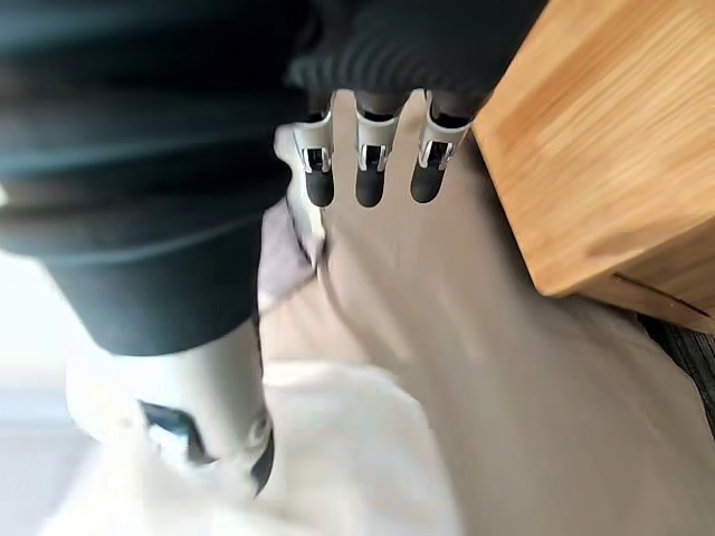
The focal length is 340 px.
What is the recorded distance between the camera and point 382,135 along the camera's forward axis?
0.457 ft

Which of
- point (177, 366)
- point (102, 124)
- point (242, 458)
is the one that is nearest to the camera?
point (102, 124)

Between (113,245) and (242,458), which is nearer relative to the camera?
(113,245)

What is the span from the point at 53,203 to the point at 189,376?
0.124 feet

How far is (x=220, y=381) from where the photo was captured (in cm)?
7.1

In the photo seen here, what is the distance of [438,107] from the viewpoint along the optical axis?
0.10 m

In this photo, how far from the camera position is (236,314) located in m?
0.07

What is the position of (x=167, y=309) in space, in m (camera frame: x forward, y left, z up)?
(0.057, 0.031, -0.005)

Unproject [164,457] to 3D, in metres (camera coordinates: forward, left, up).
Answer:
(0.075, 0.041, -0.039)

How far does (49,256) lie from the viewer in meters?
0.05

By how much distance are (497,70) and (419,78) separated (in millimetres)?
16

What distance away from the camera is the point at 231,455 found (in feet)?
0.28

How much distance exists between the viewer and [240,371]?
7.5cm

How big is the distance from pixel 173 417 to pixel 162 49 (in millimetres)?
65

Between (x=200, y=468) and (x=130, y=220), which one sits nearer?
(x=130, y=220)

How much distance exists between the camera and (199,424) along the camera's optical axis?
7.3 cm

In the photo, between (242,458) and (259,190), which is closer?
(259,190)

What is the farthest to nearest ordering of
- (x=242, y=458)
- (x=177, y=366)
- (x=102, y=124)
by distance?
(x=242, y=458) > (x=177, y=366) > (x=102, y=124)

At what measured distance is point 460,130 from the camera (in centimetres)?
12.9

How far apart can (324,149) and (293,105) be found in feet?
0.29

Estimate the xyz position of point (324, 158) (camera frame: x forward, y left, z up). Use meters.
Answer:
(0.139, 0.010, 0.051)

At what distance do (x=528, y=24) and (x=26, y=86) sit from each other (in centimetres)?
7.8
